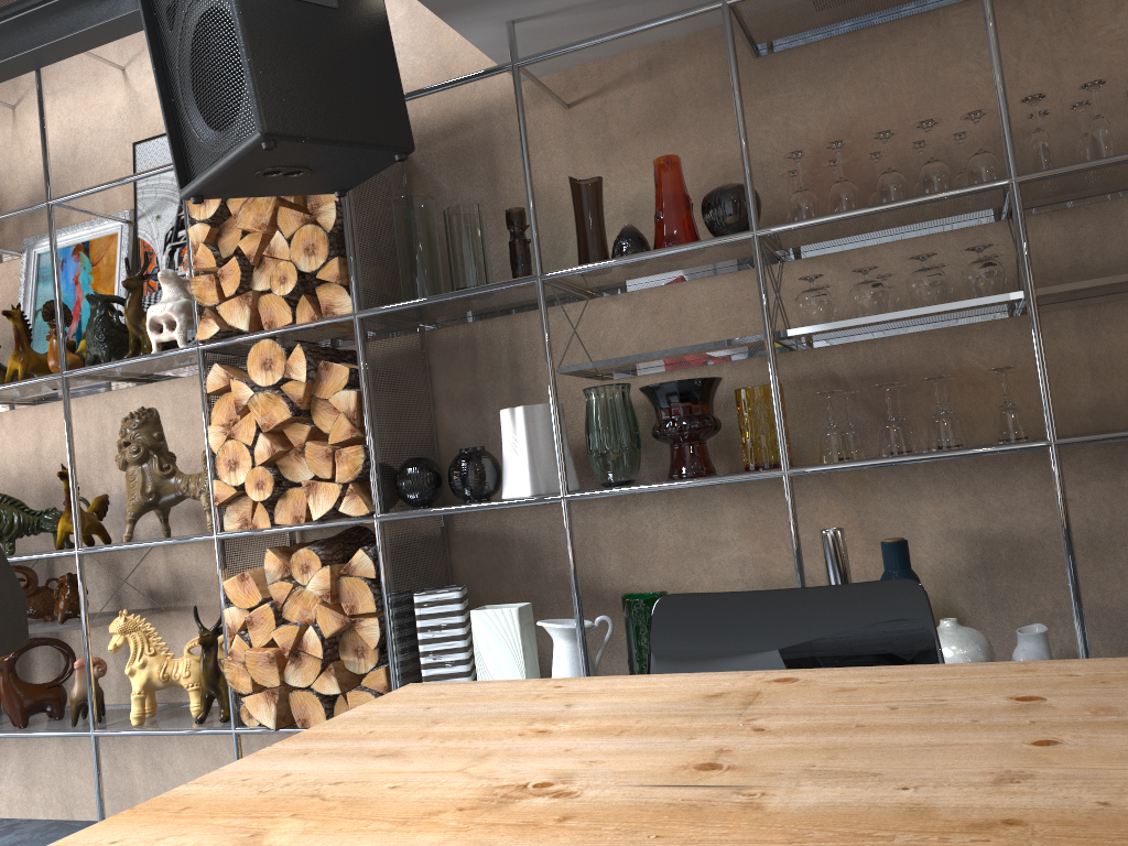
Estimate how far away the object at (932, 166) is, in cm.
225.1
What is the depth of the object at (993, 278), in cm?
235.5
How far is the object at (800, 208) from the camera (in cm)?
252.2
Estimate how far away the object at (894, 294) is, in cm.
244.7
